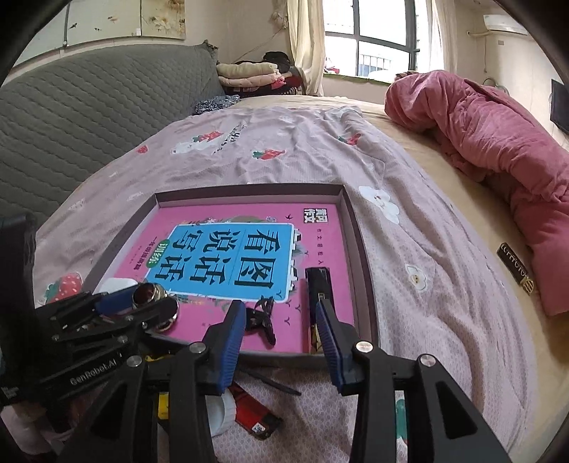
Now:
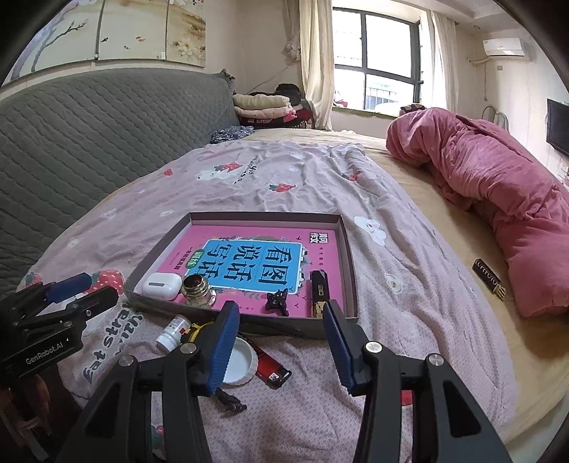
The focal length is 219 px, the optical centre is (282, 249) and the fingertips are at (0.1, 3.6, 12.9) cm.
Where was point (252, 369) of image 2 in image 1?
[229, 418]
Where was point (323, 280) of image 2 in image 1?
[325, 285]
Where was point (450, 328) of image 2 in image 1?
[482, 338]
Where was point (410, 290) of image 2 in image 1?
[437, 287]
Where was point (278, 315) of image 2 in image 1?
[262, 337]
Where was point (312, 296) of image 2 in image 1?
[309, 305]
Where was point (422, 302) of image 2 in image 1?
[452, 305]
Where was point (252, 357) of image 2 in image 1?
[226, 408]
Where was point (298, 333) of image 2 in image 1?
[291, 364]
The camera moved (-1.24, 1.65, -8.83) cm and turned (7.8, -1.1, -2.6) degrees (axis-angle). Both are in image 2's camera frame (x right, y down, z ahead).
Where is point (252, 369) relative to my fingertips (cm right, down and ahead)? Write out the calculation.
Same point in image 1: (229, 418)
Lens distortion: too large to triangulate
Estimated depth ≈ 18.6 cm
Right of the camera ≈ -2.9 cm
Down from the camera ≈ 11.5 cm
Offset = (right, down, depth) − fingertips = (-2.9, 11.5, 18.6) − (0.1, 3.6, 12.9) = (-3.0, 7.9, 5.7) cm
Between the fingers? no
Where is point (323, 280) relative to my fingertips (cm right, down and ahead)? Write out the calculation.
Same point in image 1: (325, 285)
Lens distortion: small
Without the rotation = (325, 285) rotated by (-7.8, 1.1, 2.6) degrees = (328, 319)
Disparity in y = 319 − 280 = 39 px
Pixels from centre = 319 − 249 = 70 px
Depth = (focal length × move down − pixels from centre × move ahead) / disparity = (219 × 1.65 − 70 × (-8.83)) / 39 = (361.35 − (-618.1)) / 39 = 979.45 / 39 = 25.1 cm
Right of the camera ≈ 4.8 cm
Down from the camera ≈ 3.7 cm
Offset = (right, down, depth) − fingertips = (4.8, 3.7, 25.1) − (0.1, 3.6, 12.9) = (4.7, 0.1, 12.2) cm
Between the fingers? no
